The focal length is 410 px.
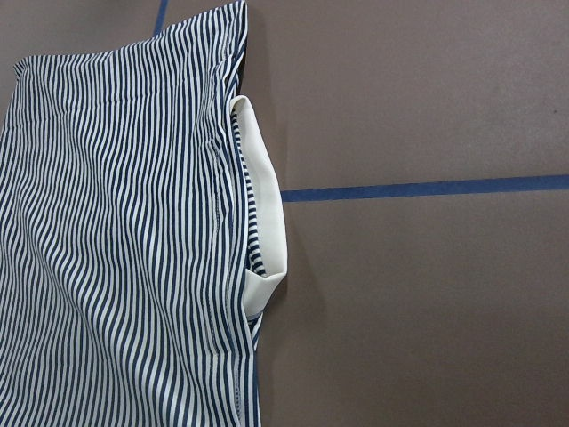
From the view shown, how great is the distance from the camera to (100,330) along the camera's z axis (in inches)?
13.01

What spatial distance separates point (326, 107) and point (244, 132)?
0.236ft

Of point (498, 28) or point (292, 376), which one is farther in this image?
point (498, 28)

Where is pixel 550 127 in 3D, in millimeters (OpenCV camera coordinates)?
(179, -57, 277)

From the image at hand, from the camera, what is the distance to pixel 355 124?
1.084ft

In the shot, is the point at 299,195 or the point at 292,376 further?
the point at 299,195

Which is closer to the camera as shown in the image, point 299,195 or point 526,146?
point 526,146

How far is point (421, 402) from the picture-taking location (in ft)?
0.813

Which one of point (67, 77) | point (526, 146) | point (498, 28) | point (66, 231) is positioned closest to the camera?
point (526, 146)

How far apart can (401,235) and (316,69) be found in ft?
0.558

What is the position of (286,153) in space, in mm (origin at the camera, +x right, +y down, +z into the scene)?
(1, -49, 345)

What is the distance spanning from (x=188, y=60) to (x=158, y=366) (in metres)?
0.281

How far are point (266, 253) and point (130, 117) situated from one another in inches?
8.65

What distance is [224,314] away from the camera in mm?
290

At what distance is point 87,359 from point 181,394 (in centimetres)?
9.4

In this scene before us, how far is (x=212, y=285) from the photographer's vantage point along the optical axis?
0.993 ft

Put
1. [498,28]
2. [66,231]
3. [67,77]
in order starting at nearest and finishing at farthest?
1. [498,28]
2. [66,231]
3. [67,77]

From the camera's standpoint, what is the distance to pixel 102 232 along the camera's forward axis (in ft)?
1.217

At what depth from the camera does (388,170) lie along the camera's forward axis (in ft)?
1.005

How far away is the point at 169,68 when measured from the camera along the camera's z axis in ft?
1.366

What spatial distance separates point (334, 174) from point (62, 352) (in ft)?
0.883

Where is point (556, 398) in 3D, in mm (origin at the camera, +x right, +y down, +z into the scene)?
(150, 103, 226)

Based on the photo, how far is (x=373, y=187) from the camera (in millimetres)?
306
